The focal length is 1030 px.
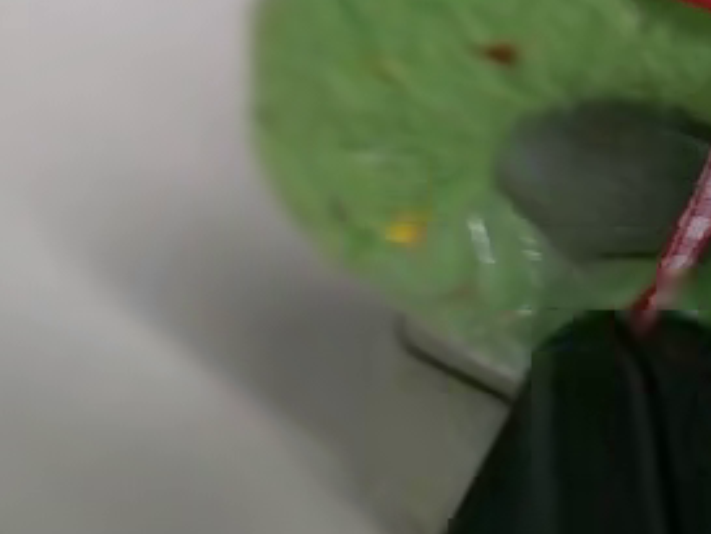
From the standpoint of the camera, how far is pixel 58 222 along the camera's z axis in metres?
0.230

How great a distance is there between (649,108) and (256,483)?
125 mm

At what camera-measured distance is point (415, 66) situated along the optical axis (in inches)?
3.86

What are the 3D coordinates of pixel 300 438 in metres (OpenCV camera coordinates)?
(-0.010, 0.033, 0.201)

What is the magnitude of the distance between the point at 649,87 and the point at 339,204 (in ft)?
0.117

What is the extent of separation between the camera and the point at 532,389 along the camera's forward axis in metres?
0.079

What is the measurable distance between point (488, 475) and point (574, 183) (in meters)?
0.037

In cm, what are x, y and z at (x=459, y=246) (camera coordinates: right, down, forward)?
(1.1, -0.2, 10.6)

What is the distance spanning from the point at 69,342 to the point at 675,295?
14.4cm

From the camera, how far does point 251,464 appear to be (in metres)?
0.196

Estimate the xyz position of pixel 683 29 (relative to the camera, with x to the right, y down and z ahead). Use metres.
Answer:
(0.029, -0.021, 0.087)

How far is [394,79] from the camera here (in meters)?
0.100

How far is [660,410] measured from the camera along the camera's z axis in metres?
0.074

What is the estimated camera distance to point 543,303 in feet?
0.342

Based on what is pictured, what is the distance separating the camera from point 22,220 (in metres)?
0.229

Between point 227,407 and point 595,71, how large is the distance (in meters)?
0.129

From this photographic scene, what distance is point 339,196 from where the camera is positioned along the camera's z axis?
0.110 meters

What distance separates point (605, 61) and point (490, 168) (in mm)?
16
